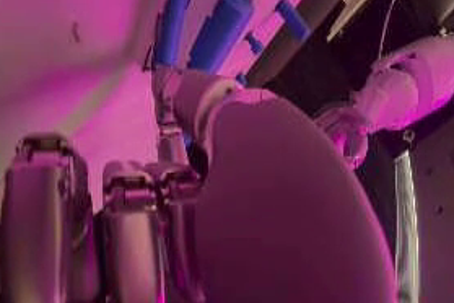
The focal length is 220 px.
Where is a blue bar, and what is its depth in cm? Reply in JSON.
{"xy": [235, 8], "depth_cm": 12.1}
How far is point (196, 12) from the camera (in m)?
0.12
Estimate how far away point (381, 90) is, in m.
0.31
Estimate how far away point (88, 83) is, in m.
0.11
